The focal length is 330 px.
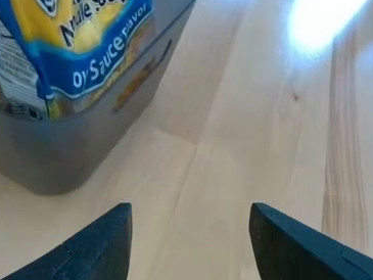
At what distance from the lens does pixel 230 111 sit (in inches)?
10.10

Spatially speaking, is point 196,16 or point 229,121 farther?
point 196,16

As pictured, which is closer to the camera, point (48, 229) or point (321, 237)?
point (321, 237)

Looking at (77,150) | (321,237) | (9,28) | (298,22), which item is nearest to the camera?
(321,237)

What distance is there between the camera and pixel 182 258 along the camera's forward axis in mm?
183

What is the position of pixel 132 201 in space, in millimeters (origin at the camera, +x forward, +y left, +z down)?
(194, 32, 37)

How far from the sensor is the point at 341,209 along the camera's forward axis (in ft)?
0.77

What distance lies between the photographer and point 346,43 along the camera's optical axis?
1.174ft

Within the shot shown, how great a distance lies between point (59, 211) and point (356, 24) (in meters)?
0.37

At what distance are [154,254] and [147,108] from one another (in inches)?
4.07

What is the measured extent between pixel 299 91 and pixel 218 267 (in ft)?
0.57

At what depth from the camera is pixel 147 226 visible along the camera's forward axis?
0.19 metres

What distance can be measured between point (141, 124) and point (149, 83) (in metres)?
0.03

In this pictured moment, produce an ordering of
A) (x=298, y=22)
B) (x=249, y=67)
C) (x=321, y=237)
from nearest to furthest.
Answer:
(x=321, y=237)
(x=249, y=67)
(x=298, y=22)

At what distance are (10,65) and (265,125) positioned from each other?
0.19 metres

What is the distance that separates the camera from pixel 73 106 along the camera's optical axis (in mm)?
139

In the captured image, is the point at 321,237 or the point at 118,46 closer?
the point at 321,237

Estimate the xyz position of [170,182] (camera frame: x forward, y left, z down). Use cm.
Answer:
(20.8, 1.1, 2.7)

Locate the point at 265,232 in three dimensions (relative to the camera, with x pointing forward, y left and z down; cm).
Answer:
(9.3, -2.2, 2.6)

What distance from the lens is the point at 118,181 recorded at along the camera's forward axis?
0.20 m

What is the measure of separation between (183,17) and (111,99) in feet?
0.21

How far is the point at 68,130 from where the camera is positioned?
0.438ft

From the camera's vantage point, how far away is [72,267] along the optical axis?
0.200 ft
